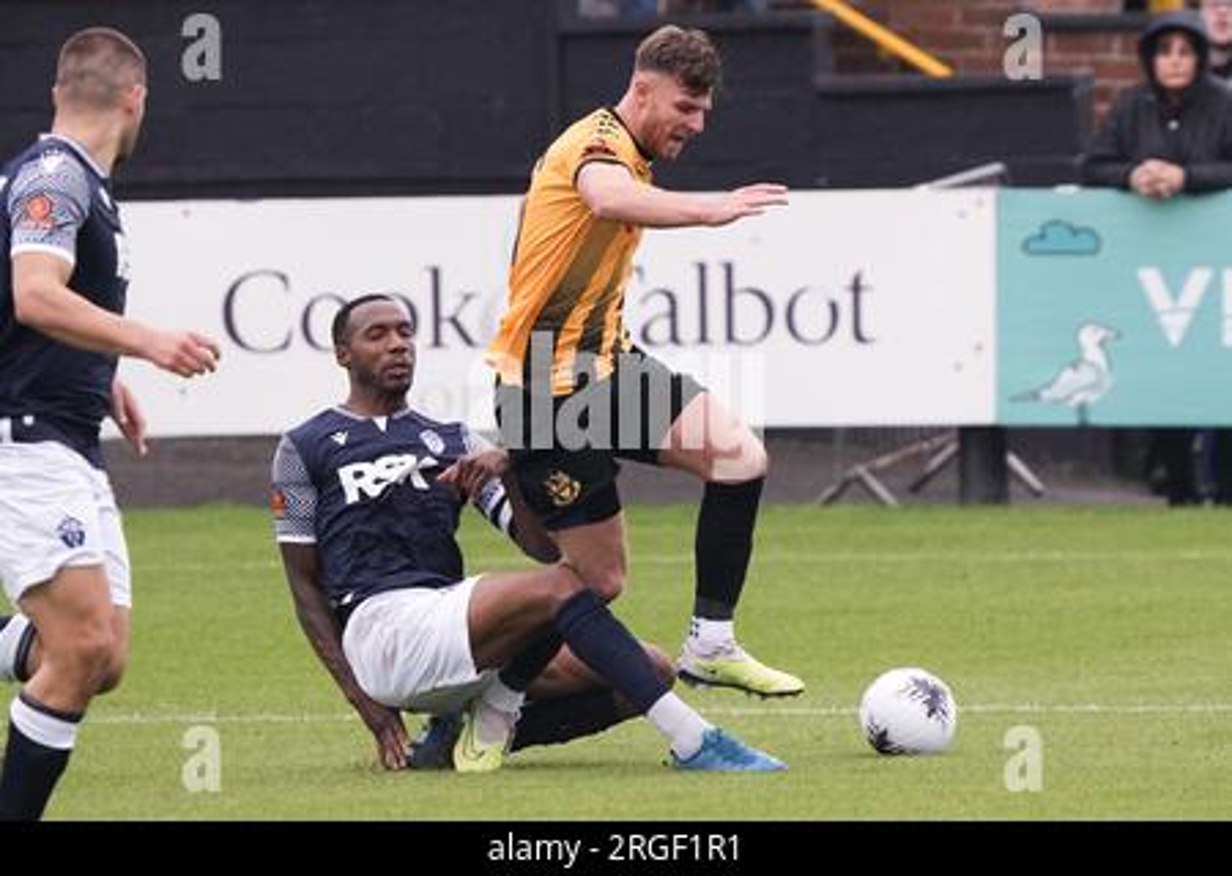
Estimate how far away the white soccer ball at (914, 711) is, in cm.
1030.5
